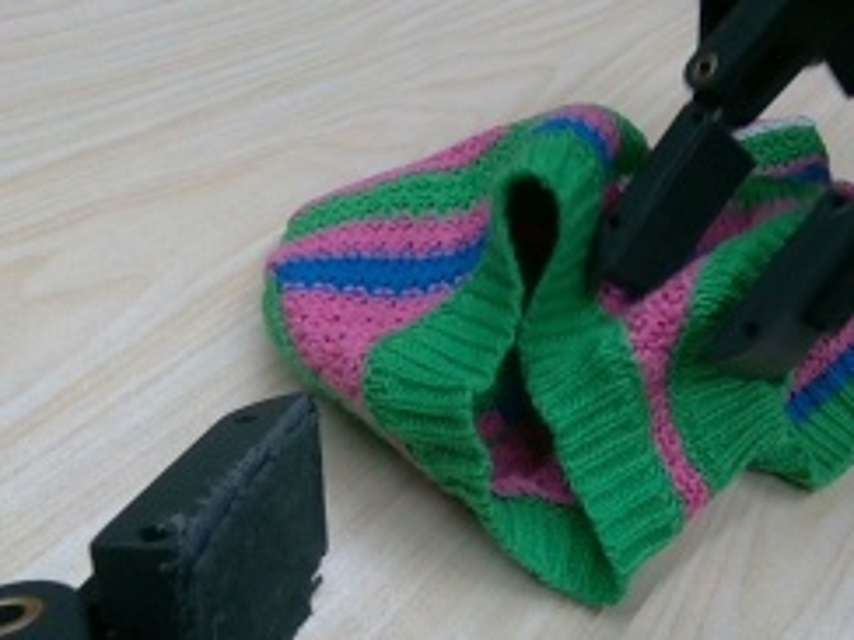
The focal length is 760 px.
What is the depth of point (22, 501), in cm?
14.7
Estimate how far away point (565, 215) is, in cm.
15.2
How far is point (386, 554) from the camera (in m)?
0.16
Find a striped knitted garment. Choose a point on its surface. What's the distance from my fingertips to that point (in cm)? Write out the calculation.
Where the fingertips would meet: at (597, 442), depth ≈ 11.4 cm
Striped knitted garment: at (530, 382), depth ≈ 15.3 cm
Forward = object depth - fingertip depth = 15.3 - 11.4 = 3.9 cm
Right of the fingertips ≈ -1.0 cm
Down from the fingertips ≈ -0.9 cm
Straight-line distance = sqrt(forward^2 + right^2 + down^2) = sqrt(3.9^2 + (-1.0)^2 + (-0.9)^2) = 4.1 cm
